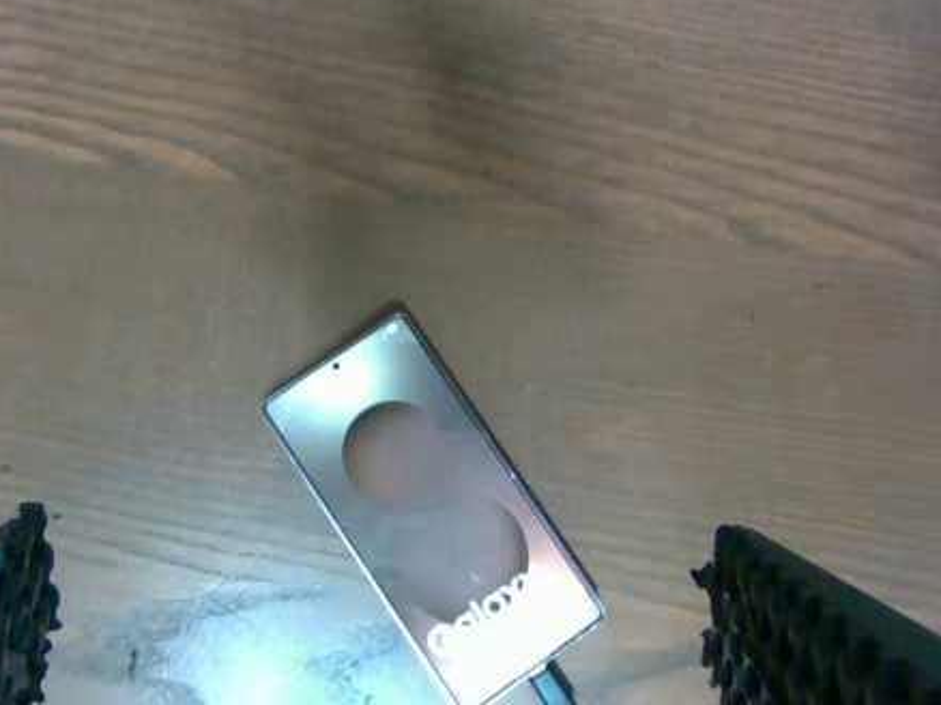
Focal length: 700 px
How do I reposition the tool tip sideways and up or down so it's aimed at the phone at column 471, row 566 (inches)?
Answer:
right by 1.3 inches and down by 6.3 inches
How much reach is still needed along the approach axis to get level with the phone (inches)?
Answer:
6.1 inches
